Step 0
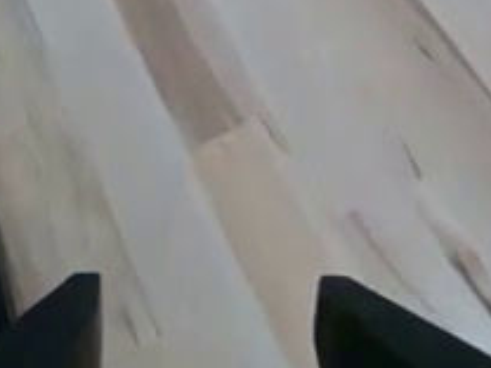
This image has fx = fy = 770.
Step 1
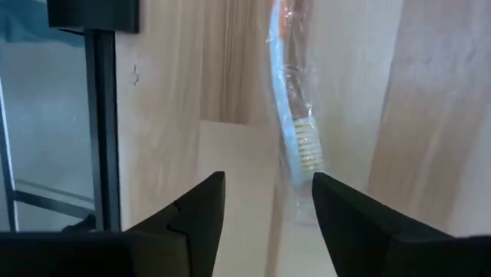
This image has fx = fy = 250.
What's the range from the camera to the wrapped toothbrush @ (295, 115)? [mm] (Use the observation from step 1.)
119 mm
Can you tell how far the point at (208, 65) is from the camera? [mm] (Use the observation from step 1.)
126 mm
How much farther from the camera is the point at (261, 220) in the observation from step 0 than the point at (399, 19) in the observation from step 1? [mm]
244 mm
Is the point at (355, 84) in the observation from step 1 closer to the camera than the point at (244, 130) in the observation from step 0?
yes
